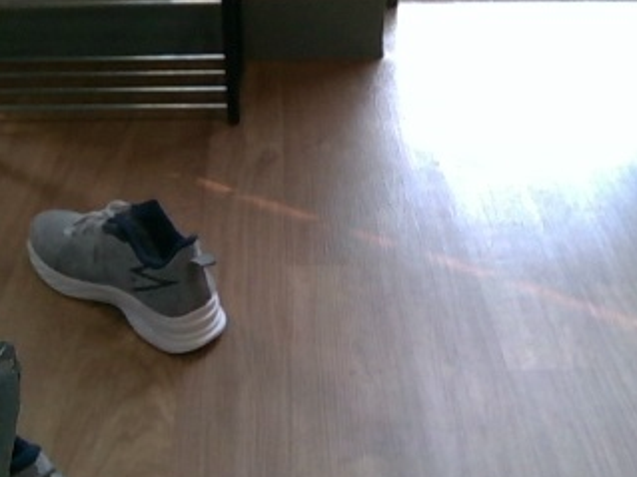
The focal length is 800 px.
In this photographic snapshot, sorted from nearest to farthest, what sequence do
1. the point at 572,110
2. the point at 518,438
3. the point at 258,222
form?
1. the point at 518,438
2. the point at 258,222
3. the point at 572,110

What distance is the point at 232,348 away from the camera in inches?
32.14

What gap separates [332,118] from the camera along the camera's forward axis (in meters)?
1.248

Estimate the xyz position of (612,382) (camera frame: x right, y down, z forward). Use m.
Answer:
(0.284, 0.138, 0.789)

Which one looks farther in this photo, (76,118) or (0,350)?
(76,118)

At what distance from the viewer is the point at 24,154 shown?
113.3 centimetres

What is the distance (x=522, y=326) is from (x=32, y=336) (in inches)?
20.19

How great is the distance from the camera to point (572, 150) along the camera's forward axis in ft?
3.844

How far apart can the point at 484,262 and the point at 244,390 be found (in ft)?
1.100

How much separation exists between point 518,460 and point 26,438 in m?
0.439

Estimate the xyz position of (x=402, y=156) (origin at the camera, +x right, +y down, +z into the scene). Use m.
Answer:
(0.120, -0.119, 1.148)

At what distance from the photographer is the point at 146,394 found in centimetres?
76.5

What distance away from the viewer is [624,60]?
1.442 metres

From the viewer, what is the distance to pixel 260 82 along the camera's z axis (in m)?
1.350

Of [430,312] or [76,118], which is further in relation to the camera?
[76,118]

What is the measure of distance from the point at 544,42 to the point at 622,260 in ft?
2.276

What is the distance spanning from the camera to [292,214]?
3.336 feet

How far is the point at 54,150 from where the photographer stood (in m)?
1.147

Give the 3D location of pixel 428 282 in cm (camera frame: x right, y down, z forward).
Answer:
(12.3, 4.9, 91.0)

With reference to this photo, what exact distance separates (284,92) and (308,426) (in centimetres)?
71.9

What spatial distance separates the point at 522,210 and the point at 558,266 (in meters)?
0.120

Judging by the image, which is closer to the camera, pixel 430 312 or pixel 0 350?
pixel 0 350

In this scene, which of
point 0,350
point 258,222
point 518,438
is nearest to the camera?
point 0,350
